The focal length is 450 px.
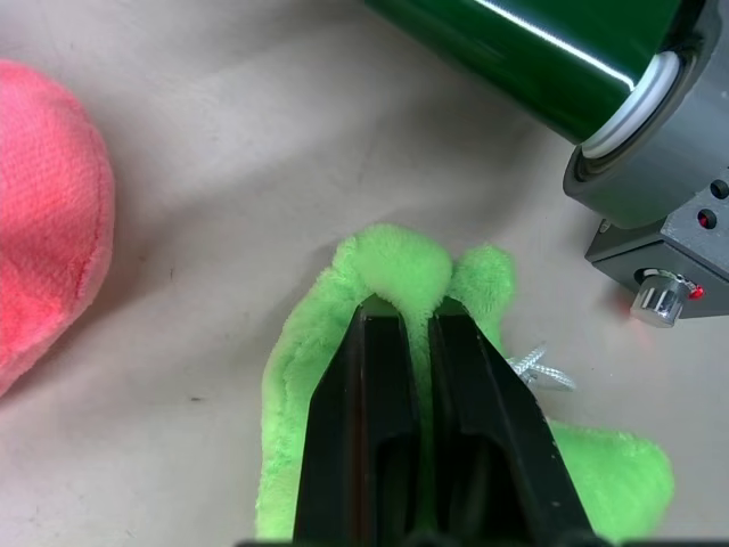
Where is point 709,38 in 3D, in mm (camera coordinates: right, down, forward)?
(57, -39, 72)

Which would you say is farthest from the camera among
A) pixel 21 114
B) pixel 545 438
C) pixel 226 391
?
pixel 226 391

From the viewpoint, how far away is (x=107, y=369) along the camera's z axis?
0.380ft

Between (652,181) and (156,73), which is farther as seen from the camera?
(156,73)

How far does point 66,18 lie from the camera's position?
0.133 m

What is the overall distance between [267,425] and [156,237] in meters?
0.061

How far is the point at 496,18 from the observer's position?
77 millimetres

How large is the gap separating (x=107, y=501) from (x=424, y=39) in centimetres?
12.8

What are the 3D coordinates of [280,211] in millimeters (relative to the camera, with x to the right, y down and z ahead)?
(-24, -19, 130)

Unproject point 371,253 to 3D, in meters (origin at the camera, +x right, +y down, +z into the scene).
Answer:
(0.002, -0.005, 0.098)

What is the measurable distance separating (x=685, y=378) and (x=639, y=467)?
0.064m

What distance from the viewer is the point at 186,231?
0.125m

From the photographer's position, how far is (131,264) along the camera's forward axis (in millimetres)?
121

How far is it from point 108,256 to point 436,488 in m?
0.086

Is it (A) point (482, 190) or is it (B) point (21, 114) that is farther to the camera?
(A) point (482, 190)

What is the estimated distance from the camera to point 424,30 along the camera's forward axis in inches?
3.27

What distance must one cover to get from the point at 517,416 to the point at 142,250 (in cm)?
10.4

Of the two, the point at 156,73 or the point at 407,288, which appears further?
the point at 156,73

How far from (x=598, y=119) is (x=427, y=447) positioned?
65mm

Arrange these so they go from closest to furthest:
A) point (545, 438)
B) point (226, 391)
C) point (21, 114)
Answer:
1. point (545, 438)
2. point (21, 114)
3. point (226, 391)

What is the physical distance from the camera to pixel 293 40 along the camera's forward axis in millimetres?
141

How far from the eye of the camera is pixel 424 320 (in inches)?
3.44

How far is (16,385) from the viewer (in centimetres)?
11.2
